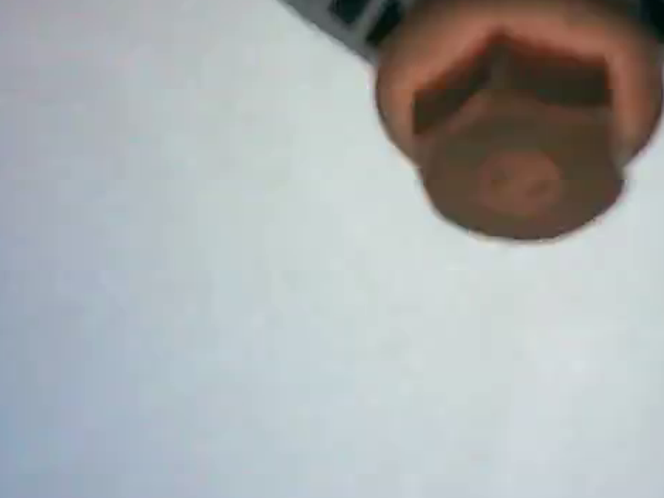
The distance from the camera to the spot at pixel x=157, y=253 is 21.8 centimetres.
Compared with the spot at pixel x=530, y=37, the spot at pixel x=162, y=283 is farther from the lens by 15.2 centimetres.
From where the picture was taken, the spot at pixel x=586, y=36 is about 6.2 centimetres away.
